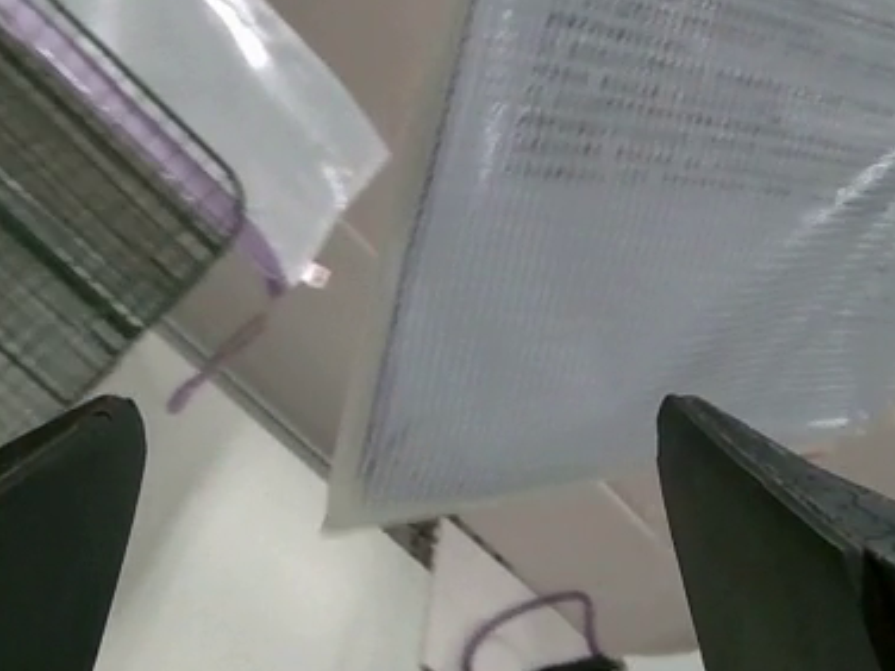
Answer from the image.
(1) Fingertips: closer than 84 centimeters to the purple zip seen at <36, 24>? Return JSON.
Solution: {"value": true}
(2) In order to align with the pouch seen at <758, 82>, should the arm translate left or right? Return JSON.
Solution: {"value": "right"}
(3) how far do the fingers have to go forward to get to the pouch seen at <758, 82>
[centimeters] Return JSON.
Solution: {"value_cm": 9.2}
